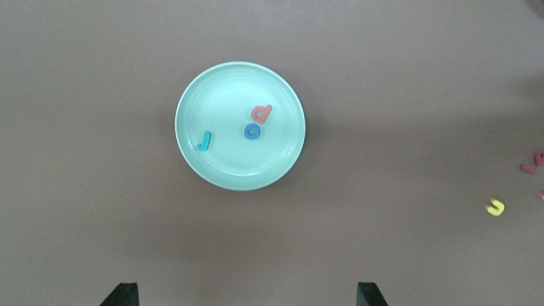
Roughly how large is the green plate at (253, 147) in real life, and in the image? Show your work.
Actual size ~ 19.5 cm
Edge pixels: (175, 126), (304, 126)
Size in the image = 304 - 175 = 129 px
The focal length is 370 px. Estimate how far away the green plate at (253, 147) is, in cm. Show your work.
Distance from the camera = focal length * actual size / size in the image = 370 * 19.5 / 129 = 55.9 cm
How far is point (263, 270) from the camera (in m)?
0.650
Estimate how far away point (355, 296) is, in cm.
66.3
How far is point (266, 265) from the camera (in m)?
0.648
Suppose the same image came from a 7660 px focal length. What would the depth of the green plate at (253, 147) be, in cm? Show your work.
Distance from the camera = focal length * actual size / size in the image = 7660 * 19.5 / 129 = 1157.9 cm
